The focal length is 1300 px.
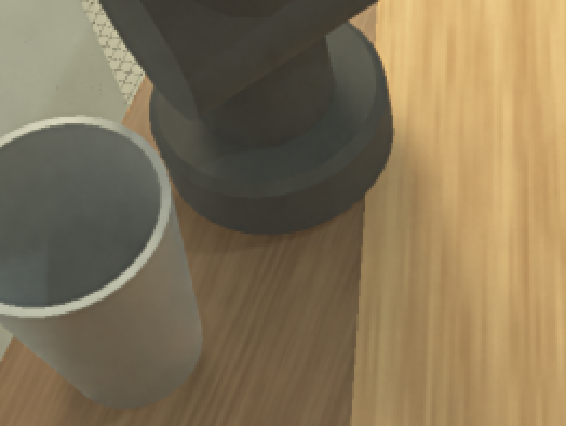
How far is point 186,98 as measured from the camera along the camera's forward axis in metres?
0.44

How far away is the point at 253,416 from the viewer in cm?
47.8

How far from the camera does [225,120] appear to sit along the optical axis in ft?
1.60

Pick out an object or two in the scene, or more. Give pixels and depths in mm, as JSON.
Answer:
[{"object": "cup", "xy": [68, 245], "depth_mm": 485}]

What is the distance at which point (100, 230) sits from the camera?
485 mm

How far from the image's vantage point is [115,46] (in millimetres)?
1482

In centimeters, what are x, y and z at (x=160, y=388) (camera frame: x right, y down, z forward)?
(-4.4, 6.4, 48.0)

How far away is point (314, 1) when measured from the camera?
436 mm

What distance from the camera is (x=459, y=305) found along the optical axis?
19.15 inches

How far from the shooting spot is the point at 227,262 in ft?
1.69
